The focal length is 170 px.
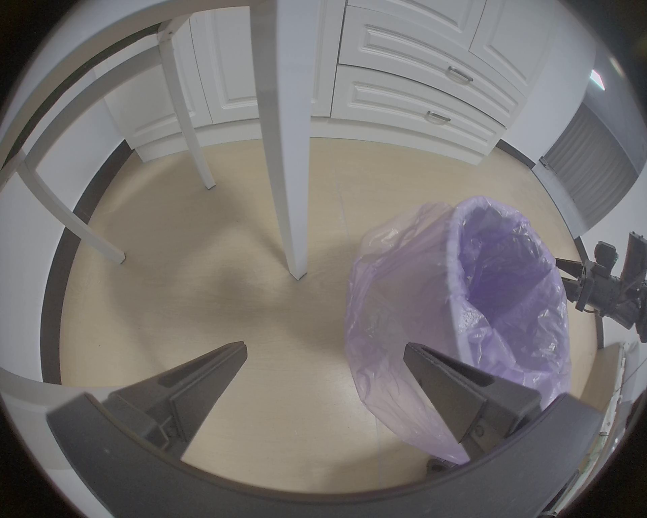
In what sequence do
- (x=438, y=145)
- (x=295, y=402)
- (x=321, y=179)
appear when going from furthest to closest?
(x=438, y=145) → (x=321, y=179) → (x=295, y=402)

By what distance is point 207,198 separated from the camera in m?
0.403

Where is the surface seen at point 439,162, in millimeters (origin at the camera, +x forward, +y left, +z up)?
(592, -487, 409)

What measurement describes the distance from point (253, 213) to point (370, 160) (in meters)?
0.416

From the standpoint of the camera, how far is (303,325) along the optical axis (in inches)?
11.74

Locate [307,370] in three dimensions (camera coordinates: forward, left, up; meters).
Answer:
(0.266, 0.027, -0.187)

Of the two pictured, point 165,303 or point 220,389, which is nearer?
point 220,389

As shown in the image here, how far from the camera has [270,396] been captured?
9.44 inches

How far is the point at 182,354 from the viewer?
246 millimetres

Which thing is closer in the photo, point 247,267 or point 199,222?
point 247,267

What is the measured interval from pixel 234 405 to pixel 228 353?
0.269 metres

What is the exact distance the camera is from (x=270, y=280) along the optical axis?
327 millimetres

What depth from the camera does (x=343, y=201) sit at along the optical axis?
1.414 feet

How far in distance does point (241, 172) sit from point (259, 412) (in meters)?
0.578

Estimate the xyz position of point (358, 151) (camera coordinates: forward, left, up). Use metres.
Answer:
(0.545, -0.120, 0.376)

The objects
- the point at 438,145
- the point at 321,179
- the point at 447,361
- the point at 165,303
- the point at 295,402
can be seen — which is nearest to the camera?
the point at 447,361

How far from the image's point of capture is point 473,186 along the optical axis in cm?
55.6

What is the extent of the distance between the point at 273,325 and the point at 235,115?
24.91 inches

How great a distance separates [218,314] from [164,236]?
0.266 meters

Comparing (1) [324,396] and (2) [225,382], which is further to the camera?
(1) [324,396]

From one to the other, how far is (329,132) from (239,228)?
479 millimetres

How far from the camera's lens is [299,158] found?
0.116 m

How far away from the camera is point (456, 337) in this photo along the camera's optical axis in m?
0.080
